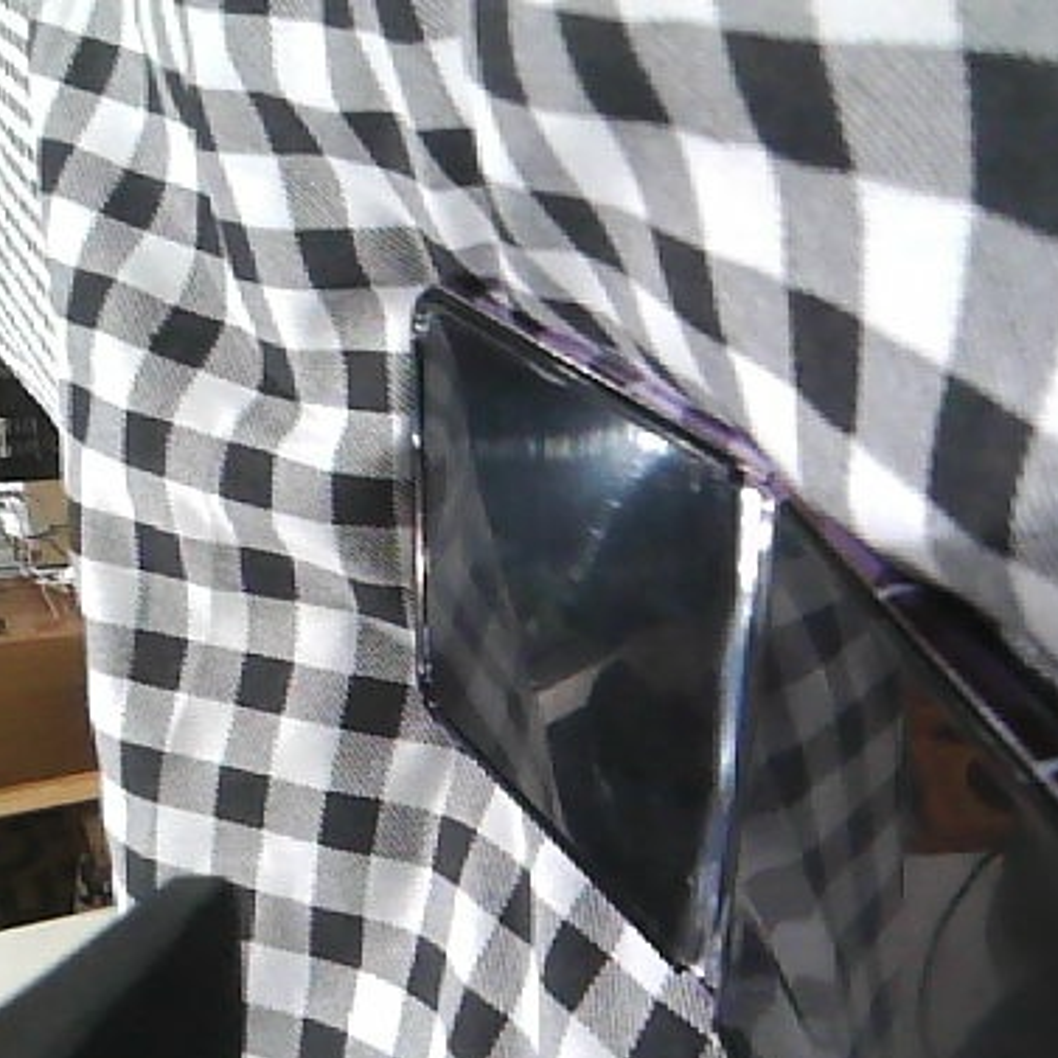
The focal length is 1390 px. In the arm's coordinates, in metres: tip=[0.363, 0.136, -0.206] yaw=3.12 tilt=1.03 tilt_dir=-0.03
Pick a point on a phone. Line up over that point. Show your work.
Phone: pixel (615, 646)
Going straight down, the gripper lands at: (886, 907)
Gap right in the image ≈ -0.055 m
Gap up in the image ≈ 0.007 m
Image right, in the arm's axes = (cos(yaw), sin(yaw)) = (cos(3.12), sin(3.12)) = (-1.000, 0.022)
Image up, in the arm's axes = (-sin(yaw), cos(yaw)) = (-0.022, -1.000)
Move = gap right · image right + gap up · image up = -0.055 · (-1.000, 0.022) + 0.007 · (-0.022, -1.000) = (0.055, -0.008) m
New position = tip + move = (0.363, 0.136) + (0.055, -0.008) = (0.418, 0.128) m
Distance to move = √(0.055² + (-0.008)²) = 0.056 m
Already lined up (within 0.02 m)? 0.056 ≥ 0.02, so no
